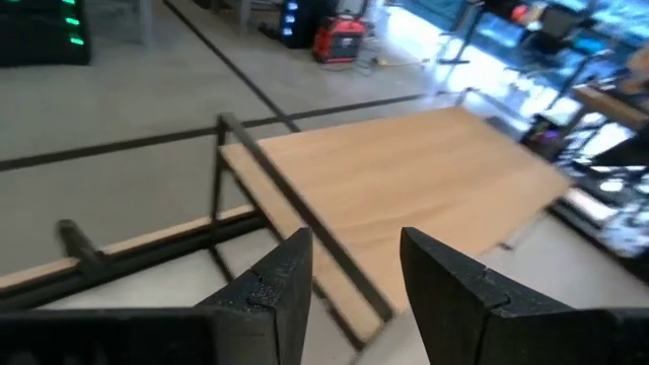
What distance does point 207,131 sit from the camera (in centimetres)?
179.2

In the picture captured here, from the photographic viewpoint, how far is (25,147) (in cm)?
135.5

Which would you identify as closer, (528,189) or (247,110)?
(528,189)

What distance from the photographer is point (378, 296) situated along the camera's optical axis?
0.18 meters

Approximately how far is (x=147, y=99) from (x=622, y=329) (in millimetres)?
2168

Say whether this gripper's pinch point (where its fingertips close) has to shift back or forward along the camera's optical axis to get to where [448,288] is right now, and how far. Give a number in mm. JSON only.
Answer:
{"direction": "back", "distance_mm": 36}

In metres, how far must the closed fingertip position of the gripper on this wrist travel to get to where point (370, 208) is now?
0.18

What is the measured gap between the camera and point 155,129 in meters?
1.68

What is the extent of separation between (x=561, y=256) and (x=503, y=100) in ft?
12.06

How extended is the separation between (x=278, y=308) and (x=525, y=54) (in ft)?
14.01

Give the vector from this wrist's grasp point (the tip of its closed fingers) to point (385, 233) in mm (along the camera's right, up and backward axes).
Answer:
(38, -20, -163)

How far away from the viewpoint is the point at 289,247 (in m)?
0.09

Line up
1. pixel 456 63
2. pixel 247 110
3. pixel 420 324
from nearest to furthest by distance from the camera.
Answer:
pixel 420 324 → pixel 247 110 → pixel 456 63

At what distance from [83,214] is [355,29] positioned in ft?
8.80

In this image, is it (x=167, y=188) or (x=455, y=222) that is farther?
(x=167, y=188)

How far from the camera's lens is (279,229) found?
9.52 inches

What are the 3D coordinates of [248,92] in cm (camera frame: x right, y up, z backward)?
(-54.1, 64.3, -226.2)

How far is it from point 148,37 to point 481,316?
2842mm

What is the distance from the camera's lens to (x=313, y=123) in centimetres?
219.0

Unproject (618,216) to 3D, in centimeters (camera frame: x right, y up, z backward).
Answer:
(61.9, -6.5, -69.1)

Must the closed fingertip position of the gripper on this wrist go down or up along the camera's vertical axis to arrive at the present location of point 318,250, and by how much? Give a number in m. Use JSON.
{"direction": "down", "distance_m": 0.027}

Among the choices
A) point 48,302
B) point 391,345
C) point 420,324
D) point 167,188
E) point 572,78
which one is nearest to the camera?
point 420,324

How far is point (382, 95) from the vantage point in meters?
2.89

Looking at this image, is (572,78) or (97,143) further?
(572,78)

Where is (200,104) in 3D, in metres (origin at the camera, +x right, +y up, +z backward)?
(-0.768, 0.490, -1.977)

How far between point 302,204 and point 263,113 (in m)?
1.98

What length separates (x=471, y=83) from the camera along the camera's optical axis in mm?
3891
